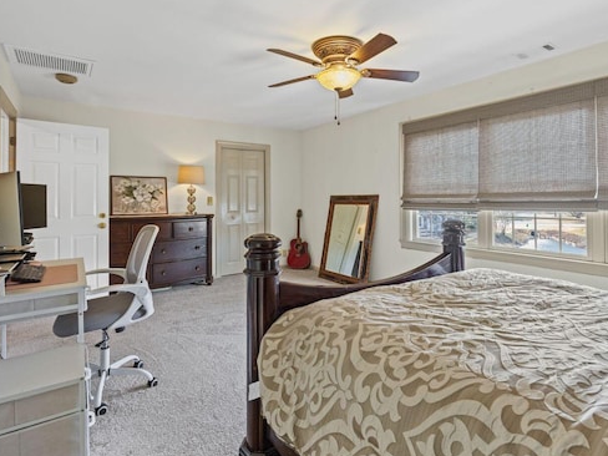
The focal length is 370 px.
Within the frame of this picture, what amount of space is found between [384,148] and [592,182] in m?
2.32

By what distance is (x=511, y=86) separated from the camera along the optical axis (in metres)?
3.24

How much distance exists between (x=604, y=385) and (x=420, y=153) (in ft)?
11.5

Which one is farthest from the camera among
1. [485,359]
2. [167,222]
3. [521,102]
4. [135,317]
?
[167,222]

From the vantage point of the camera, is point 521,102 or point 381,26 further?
point 521,102

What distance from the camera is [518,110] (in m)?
3.17

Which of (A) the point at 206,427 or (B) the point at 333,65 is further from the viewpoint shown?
(B) the point at 333,65

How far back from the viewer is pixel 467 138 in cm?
365

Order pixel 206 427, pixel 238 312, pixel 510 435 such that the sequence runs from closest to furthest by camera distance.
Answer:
pixel 510 435 < pixel 206 427 < pixel 238 312

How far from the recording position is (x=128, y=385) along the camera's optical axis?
250 cm

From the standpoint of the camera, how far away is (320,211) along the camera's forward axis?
5.86 meters

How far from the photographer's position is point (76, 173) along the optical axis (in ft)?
13.6

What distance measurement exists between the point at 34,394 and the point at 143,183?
3886 mm

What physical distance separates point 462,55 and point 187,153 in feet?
12.6

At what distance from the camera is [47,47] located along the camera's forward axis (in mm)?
2855

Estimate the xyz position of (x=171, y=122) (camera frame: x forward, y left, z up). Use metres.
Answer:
(5.15, 1.86, 1.50)

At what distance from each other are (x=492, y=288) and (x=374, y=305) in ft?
2.58

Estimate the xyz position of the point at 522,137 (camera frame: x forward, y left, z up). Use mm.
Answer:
(3177, -1941, 808)

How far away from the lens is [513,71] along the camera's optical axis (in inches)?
126

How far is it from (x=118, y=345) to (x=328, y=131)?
157 inches

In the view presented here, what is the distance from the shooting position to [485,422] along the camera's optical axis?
2.86 ft

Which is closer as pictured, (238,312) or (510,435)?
(510,435)

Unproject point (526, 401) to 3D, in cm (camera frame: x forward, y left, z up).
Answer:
(86, -51, -39)
